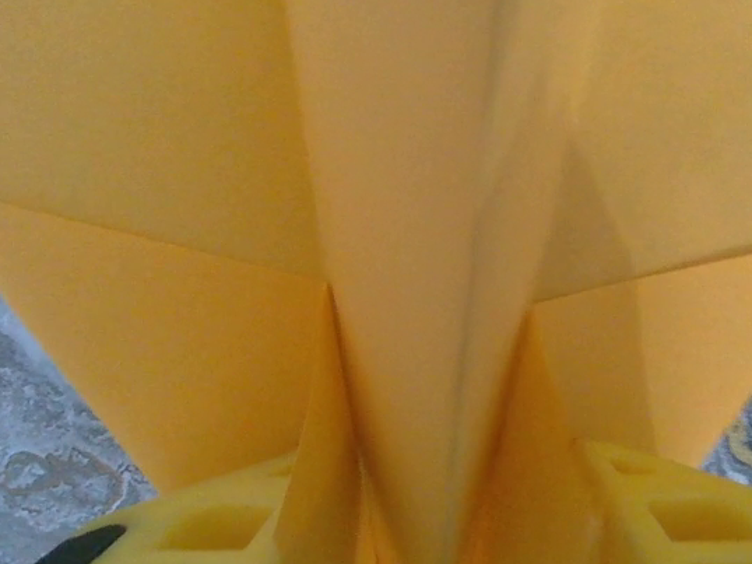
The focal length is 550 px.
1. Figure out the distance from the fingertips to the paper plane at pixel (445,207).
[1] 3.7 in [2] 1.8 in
2
